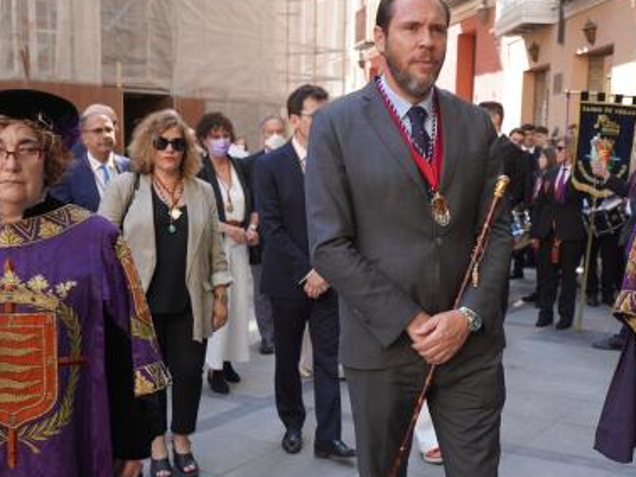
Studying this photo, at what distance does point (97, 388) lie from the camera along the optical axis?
238 cm

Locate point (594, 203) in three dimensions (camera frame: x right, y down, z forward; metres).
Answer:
(2.89, -0.37, 8.35)

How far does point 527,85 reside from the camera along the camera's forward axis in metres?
18.9

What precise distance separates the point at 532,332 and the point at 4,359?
677 cm

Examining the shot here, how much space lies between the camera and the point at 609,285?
942 cm

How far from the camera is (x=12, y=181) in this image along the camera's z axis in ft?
7.54

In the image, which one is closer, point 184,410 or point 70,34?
point 184,410

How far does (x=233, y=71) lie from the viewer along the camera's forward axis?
16.5 metres

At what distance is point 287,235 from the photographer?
479 cm

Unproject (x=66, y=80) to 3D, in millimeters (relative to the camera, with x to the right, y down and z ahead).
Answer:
(-4225, -2672, 14144)

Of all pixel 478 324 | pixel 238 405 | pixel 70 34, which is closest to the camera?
pixel 478 324

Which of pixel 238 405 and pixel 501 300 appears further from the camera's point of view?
pixel 238 405

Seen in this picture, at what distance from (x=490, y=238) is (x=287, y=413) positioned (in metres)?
2.47

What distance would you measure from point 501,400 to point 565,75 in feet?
48.4

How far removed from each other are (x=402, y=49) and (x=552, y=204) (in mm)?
6428

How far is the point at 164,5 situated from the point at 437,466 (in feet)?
41.9

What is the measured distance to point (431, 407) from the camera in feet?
8.95

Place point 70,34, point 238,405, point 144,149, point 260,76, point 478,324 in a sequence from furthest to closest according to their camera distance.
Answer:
point 260,76 > point 70,34 > point 238,405 > point 144,149 > point 478,324

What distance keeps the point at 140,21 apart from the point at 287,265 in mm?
11765

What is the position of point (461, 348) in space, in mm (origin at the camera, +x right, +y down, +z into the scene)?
(466, 356, 2615)

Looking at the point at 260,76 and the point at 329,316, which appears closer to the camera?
the point at 329,316

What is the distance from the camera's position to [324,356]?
15.2 ft

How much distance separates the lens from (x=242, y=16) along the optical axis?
16515mm
